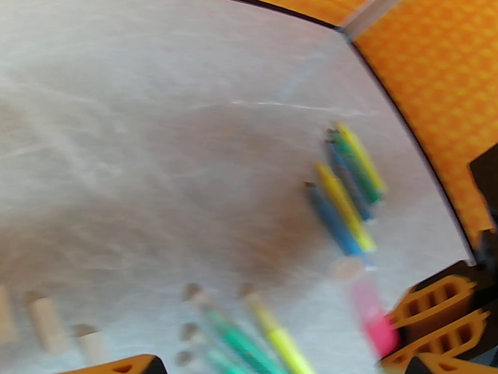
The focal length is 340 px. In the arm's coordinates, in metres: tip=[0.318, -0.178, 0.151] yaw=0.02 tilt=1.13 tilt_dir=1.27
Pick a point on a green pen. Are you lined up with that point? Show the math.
Green pen: at (236, 373)
Where the gripper would land if lowered vertically: (141, 368)
Offset right in the image ≈ 0.067 m
Offset up in the image ≈ 0.003 m
Image right, in the arm's axes = (cos(yaw), sin(yaw)) = (cos(0.02), sin(0.02)) = (1.000, 0.020)
Image up, in the arm's axes = (-sin(yaw), cos(yaw)) = (-0.020, 1.000)
Move = offset right × image right + offset up × image up = 0.067 × (1.000, 0.020) + 0.003 × (-0.020, 1.000) = (0.067, 0.004) m
Target = tip + move = (0.318, -0.178) + (0.067, 0.004) = (0.385, -0.174) m
Distance to move = √(0.067² + 0.004²) = 0.067 m
Lined up (within 0.02 m)? 0.067 ≥ 0.02, so no
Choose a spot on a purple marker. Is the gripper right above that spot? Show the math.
Purple marker: at (198, 371)
Where the gripper would land if lowered vertically: (141, 368)
Offset right in the image ≈ 0.042 m
Offset up in the image ≈ 0.003 m
Image right, in the arm's axes = (cos(yaw), sin(yaw)) = (cos(0.02), sin(0.02)) = (1.000, 0.020)
Image up, in the arm's axes = (-sin(yaw), cos(yaw)) = (-0.020, 1.000)
Move = offset right × image right + offset up × image up = 0.042 × (1.000, 0.020) + 0.003 × (-0.020, 1.000) = (0.042, 0.004) m
Target = tip + move = (0.318, -0.178) + (0.042, 0.004) = (0.360, -0.174) m
Distance to move = √(0.042² + 0.004²) = 0.042 m
Lined up (within 0.02 m)? 0.042 ≥ 0.02, so no
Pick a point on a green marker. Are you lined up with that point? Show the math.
Green marker: at (372, 196)
Where the gripper would land if lowered vertically: (141, 368)
Offset right in the image ≈ 0.267 m
Offset up in the image ≈ 0.228 m
Image right, in the arm's axes = (cos(yaw), sin(yaw)) = (cos(0.02), sin(0.02)) = (1.000, 0.020)
Image up, in the arm's axes = (-sin(yaw), cos(yaw)) = (-0.020, 1.000)
Move = offset right × image right + offset up × image up = 0.267 × (1.000, 0.020) + 0.228 × (-0.020, 1.000) = (0.262, 0.233) m
Target = tip + move = (0.318, -0.178) + (0.262, 0.233) = (0.580, 0.055) m
Distance to move = √(0.262² + 0.233²) = 0.351 m
Lined up (within 0.02 m)? 0.351 ≥ 0.02, so no
